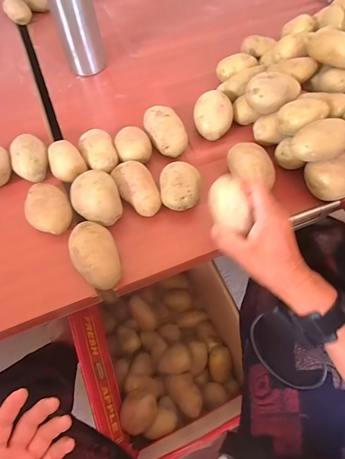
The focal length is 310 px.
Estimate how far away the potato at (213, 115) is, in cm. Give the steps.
Opposite edges: (213, 89), (213, 141)
True size ≈ 8.0 cm
Size in the image = 141 - 89 = 52 px
Depth = focal length * true size / size in the image = 310 * 8.0 / 52 = 47.7 cm
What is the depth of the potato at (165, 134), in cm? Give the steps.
Opposite edges: (151, 106), (179, 155)
True size ≈ 8.8 cm
Size in the image = sqrt((179 - 151)^2 + (155 - 106)^2) = 56 px
Depth = focal length * true size / size in the image = 310 * 8.8 / 56 = 48.7 cm
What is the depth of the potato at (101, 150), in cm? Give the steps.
Opposite edges: (88, 130), (109, 172)
True size ≈ 7.1 cm
Size in the image = sqrt((109 - 88)^2 + (172 - 130)^2) = 47 px
Depth = focal length * true size / size in the image = 310 * 7.1 / 47 = 46.8 cm
